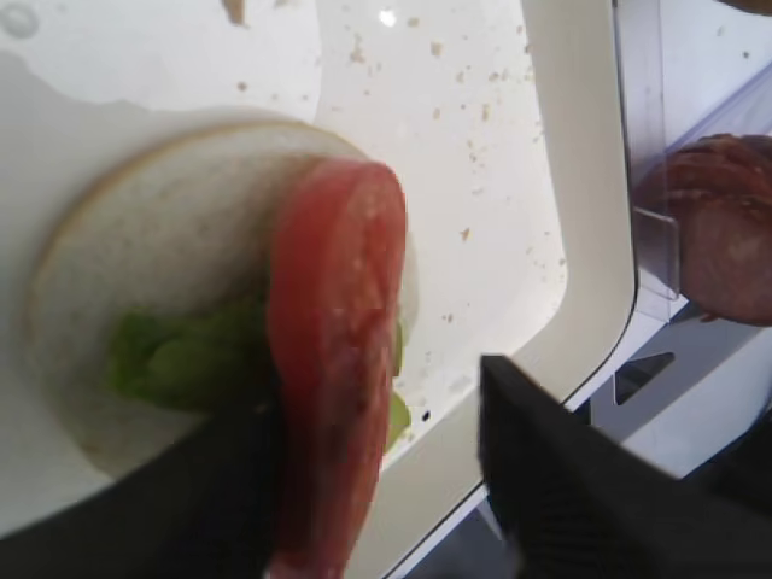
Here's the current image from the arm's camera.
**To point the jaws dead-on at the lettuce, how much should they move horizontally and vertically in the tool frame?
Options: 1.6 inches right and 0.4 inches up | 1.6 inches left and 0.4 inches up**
1.6 inches left and 0.4 inches up

